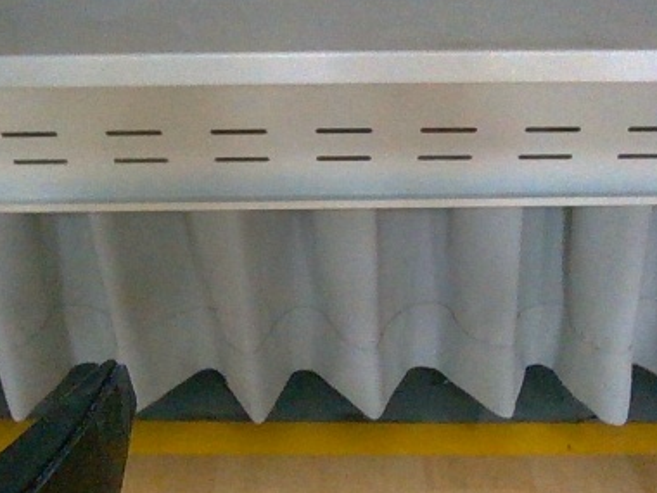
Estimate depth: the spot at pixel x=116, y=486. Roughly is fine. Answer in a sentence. From the viewpoint of this photo, the spot at pixel x=116, y=486 is 9 centimeters away.
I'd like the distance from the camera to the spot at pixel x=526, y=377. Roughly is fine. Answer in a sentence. The z-distance from the camera to the spot at pixel x=526, y=377 is 79 centimeters.
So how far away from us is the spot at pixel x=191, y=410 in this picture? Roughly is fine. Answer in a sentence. The image puts the spot at pixel x=191, y=410 at a depth of 82 centimeters.
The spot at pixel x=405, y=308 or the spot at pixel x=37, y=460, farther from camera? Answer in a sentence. For the spot at pixel x=405, y=308 versus the spot at pixel x=37, y=460, the deeper object is the spot at pixel x=405, y=308.
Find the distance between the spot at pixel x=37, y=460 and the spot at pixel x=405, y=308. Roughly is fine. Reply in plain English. Straight-line distance, the spot at pixel x=37, y=460 to the spot at pixel x=405, y=308: 72 centimeters.
